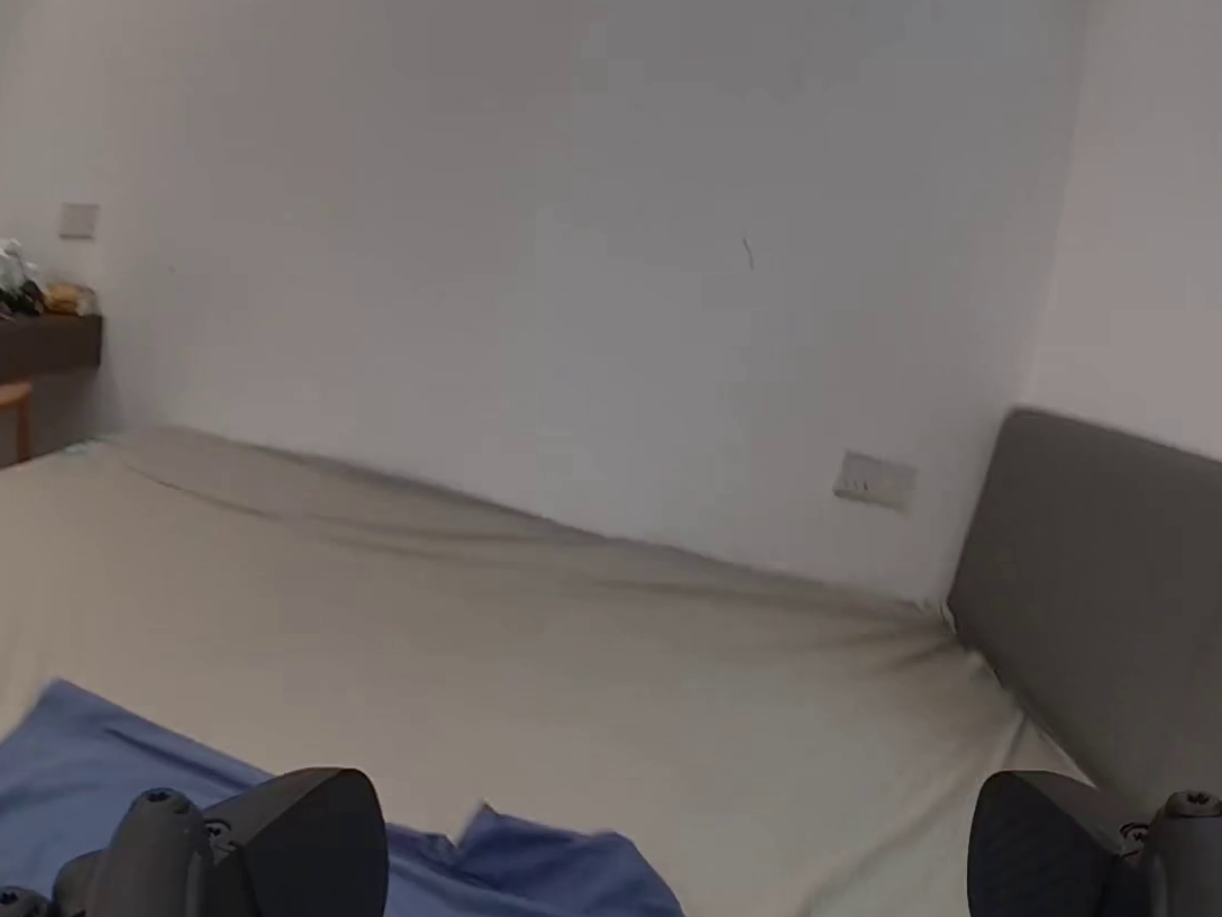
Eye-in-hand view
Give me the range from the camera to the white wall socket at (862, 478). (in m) 1.347
